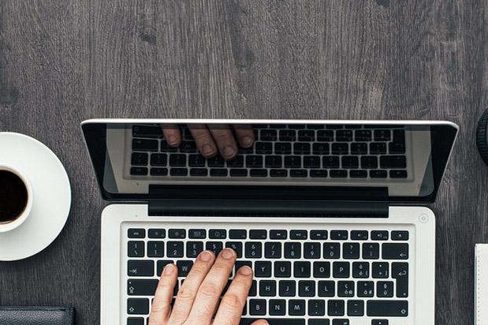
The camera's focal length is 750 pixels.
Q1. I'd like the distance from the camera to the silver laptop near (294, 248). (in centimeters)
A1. 72.6 cm.

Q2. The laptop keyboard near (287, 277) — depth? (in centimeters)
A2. 72.6 cm.

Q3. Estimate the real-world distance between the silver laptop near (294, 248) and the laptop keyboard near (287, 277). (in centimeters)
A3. 2.8 cm.

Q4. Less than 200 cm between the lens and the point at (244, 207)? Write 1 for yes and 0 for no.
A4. 1

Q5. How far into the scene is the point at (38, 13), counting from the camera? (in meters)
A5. 0.748 m.

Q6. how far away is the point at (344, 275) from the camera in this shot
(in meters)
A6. 0.723 m.

